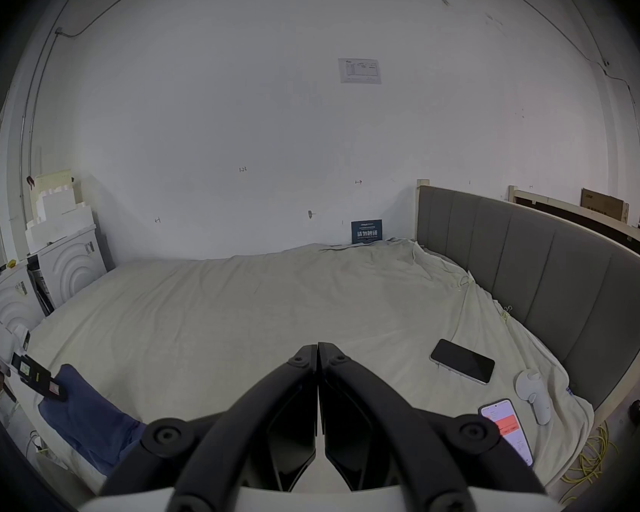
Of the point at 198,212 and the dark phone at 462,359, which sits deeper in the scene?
point at 198,212
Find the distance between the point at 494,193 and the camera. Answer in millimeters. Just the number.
1116
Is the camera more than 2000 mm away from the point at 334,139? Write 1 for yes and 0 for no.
0
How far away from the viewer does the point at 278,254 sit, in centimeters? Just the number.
111.4
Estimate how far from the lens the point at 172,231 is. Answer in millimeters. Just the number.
1141
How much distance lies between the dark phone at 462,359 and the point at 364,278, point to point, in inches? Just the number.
17.4
